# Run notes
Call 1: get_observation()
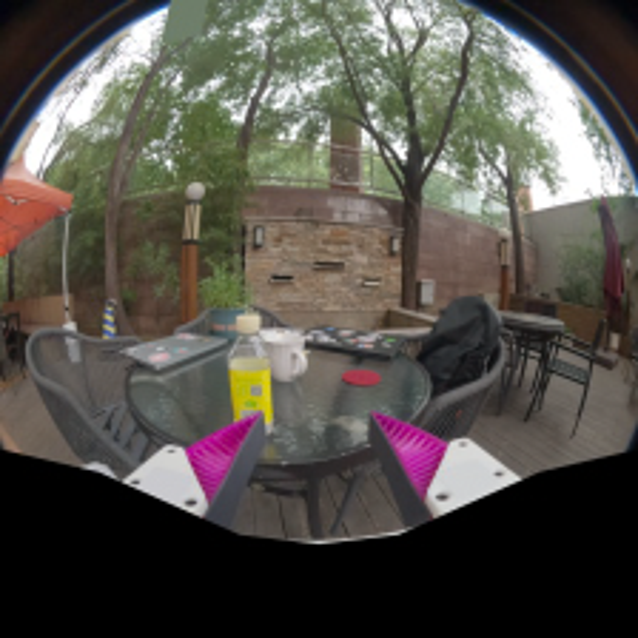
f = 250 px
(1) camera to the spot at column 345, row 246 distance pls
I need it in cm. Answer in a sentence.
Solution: The distance from the camera to the spot at column 345, row 246 is 305 centimeters.
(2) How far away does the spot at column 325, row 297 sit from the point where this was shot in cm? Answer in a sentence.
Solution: Relative to the camera, the spot at column 325, row 297 sits at a depth of 312 centimeters.
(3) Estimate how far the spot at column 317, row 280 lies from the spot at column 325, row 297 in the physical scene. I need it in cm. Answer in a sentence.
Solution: As the crow flies, the spot at column 325, row 297 to the spot at column 317, row 280 is 24 centimeters.
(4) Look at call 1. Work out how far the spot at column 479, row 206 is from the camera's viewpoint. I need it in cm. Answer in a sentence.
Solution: Relative to the camera, the spot at column 479, row 206 sits at a depth of 311 centimeters.
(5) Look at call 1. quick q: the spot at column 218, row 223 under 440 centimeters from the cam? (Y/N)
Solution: Y
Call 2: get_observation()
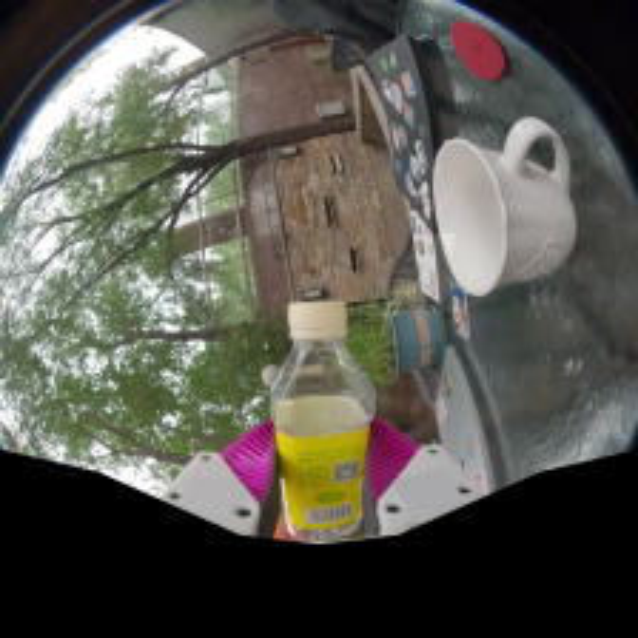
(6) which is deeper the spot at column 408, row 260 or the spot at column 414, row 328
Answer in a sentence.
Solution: Between the spot at column 408, row 260 and the spot at column 414, row 328, the one lying at greater depth is the spot at column 408, row 260.
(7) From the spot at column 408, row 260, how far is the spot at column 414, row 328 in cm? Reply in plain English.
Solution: Straight-line distance, the spot at column 408, row 260 to the spot at column 414, row 328: 51 centimeters.
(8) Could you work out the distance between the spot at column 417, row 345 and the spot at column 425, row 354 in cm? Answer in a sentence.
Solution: The segment joining the spot at column 417, row 345 and the spot at column 425, row 354 has a length of 3 centimeters.
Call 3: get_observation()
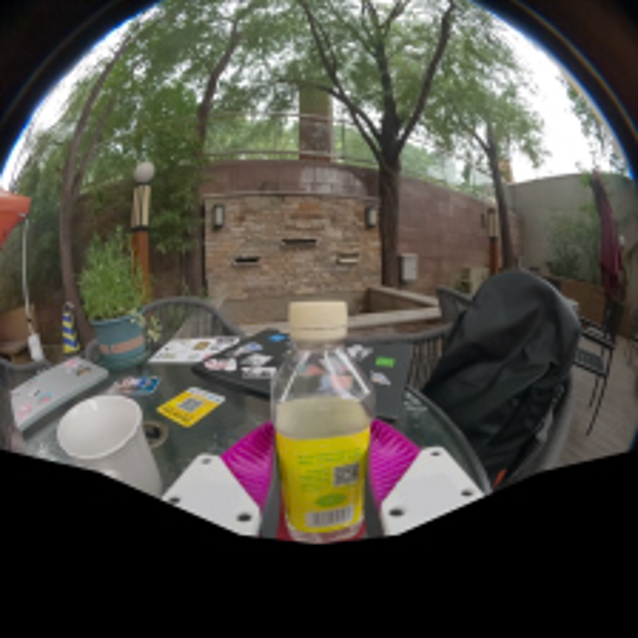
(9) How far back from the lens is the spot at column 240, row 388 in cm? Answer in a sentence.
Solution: From the look of it, the spot at column 240, row 388 is 41 centimeters from the camera.
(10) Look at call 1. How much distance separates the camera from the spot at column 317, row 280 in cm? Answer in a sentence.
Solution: The camera sees the spot at column 317, row 280 at a depth of 307 centimeters.
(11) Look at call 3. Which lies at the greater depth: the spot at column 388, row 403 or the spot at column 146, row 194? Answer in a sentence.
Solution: Between the spot at column 388, row 403 and the spot at column 146, row 194, the one lying at greater depth is the spot at column 146, row 194.
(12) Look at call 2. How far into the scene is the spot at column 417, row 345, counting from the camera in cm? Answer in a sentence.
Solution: The range from the camera to the spot at column 417, row 345 is 50 centimeters.
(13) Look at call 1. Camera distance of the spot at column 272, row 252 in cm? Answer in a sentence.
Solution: The camera is separated from the spot at column 272, row 252 by 294 centimeters.
